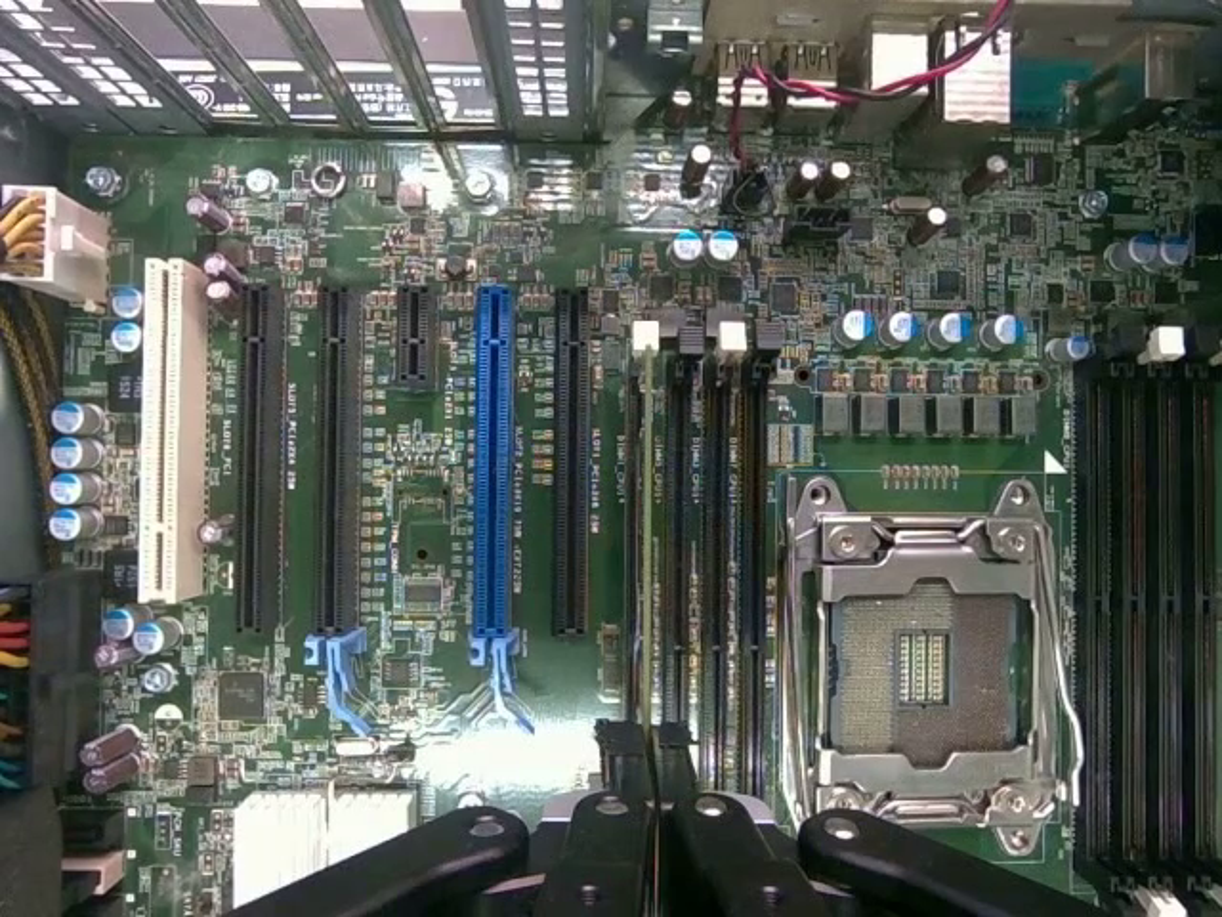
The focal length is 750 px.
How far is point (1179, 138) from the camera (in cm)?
21.3
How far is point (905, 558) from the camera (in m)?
0.200
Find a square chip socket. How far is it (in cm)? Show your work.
Pixel: (927, 660)
Edge pixels: (928, 824), (934, 515)
Size in the image = √((934 - 928)² + (824 - 515)²) = 309 px
Physical size ≈ 8.4 cm
Depth = focal length · physical size / size in the image = 750 · 8.4 / 309 = 20.4 cm
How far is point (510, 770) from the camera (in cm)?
20.1
